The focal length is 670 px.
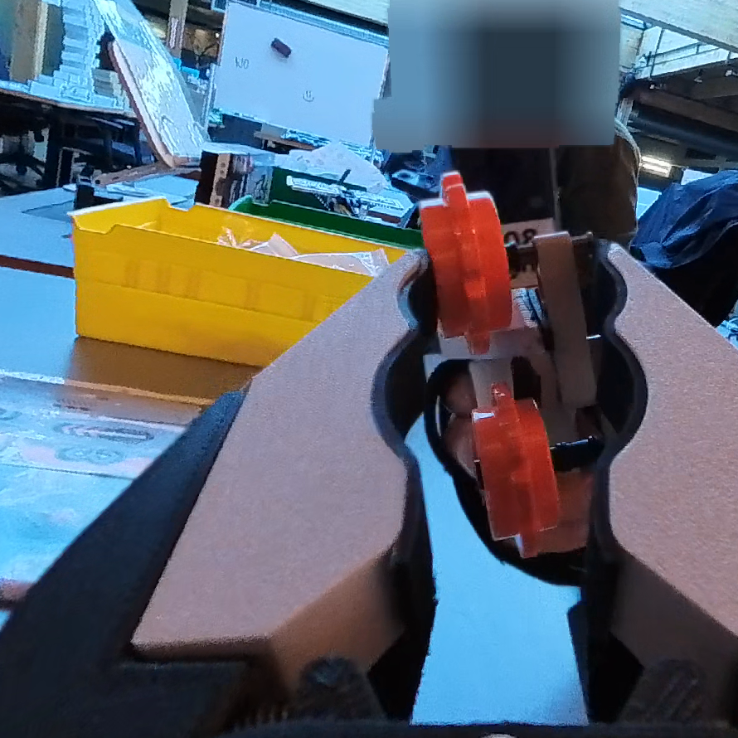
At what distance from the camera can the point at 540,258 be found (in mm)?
137

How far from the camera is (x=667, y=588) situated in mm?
64

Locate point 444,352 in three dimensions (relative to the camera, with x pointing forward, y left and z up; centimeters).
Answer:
(16.9, -2.1, 0.5)

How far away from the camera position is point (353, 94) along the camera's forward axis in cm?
380.8

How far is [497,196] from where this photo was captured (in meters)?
0.28

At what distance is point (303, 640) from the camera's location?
70 mm

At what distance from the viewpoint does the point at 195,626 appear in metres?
0.07

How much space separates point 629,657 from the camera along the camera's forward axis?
0.24m

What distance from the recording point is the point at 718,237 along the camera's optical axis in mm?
1185

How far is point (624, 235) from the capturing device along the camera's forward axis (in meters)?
1.06
